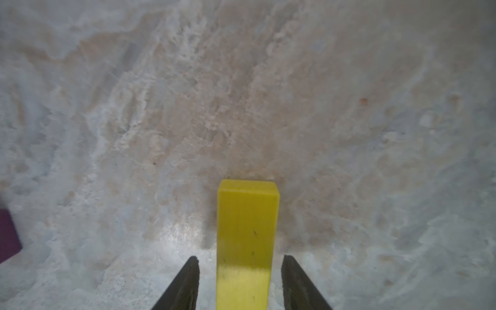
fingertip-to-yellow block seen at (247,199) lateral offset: Right: 0.002 m
